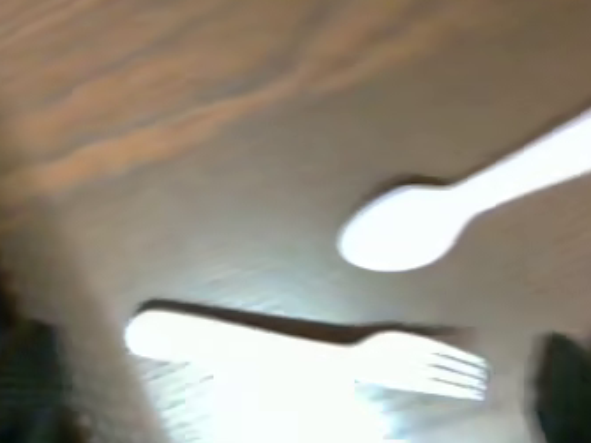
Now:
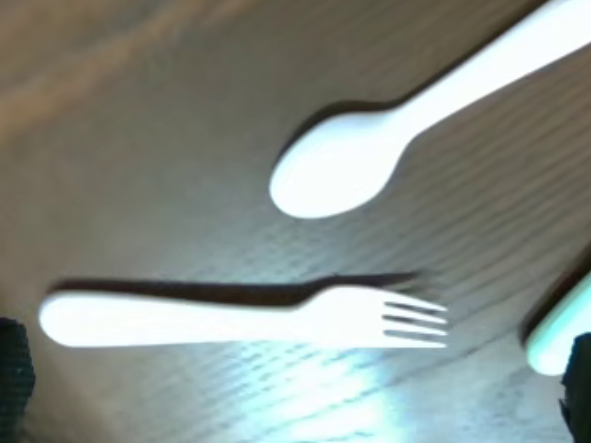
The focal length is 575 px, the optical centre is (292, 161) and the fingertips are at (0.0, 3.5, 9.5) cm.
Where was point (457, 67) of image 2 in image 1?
[509, 156]
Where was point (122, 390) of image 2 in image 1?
[188, 404]
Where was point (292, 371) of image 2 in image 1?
[340, 403]
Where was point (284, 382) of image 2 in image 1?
[332, 412]
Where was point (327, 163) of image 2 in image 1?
[393, 225]
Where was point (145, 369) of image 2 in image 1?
[211, 386]
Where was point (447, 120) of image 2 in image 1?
[506, 204]
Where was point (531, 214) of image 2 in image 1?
[563, 287]
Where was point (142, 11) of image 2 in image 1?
[256, 80]
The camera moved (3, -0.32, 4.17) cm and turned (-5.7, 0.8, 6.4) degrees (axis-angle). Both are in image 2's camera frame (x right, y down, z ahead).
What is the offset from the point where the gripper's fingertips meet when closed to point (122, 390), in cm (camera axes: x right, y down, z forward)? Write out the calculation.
In image 1: (188, 404)
Lens distortion: small
With the camera's turn undone = (188, 404) rotated by (5.7, -0.8, -6.4) degrees = (207, 350)
Shift in x = 207 − 122 = 85 px
Pixels from centre = 207 − 292 = -85 px
Depth = (focal length × move right − pixels from centre × move ahead) / shift = (575 × 3 − (-85) × 4.17) / 85 = (1725 − (-354.45)) / 85 = 2079.45 / 85 = 24.5 cm
Right of the camera = (x − centre x) × depth / focal length = (122 − 292) × 24.5 / 575 = -7.2 cm
Down from the camera = (y − centre y) × depth / focal length = (390 − 161) × 24.5 / 575 = 9.8 cm
Offset = (right, down, depth) − fingertips = (-7.2, 9.8, 24.5) − (0.0, 3.5, 9.5) = (-7.2, 6.3, 15.0) cm
Would closing now pinch that exact spot? no
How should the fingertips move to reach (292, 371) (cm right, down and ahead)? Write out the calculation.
In image 1: (340, 403)
Lens distortion: small
With the camera's turn undone = (340, 403) rotated by (5.7, -0.8, -6.4) degrees = (353, 332)
Shift in x = 353 − 292 = 61 px
Pixels from centre = 353 − 292 = 61 px
Depth = (focal length × move right − pixels from centre × move ahead) / shift = (575 × 3 − 61 × 4.17) / 61 = (1725 − 254.37) / 61 = 1470.63 / 61 = 24.1 cm
Right of the camera = (x − centre x) × depth / focal length = (292 − 292) × 24.1 / 575 = 0.0 cm
Down from the camera = (y − centre y) × depth / focal length = (371 − 161) × 24.1 / 575 = 8.8 cm
Offset = (right, down, depth) − fingertips = (0.0, 8.8, 24.1) − (0.0, 3.5, 9.5) = (0.0, 5.3, 14.6) cm
Would closing now pinch that exact spot? no
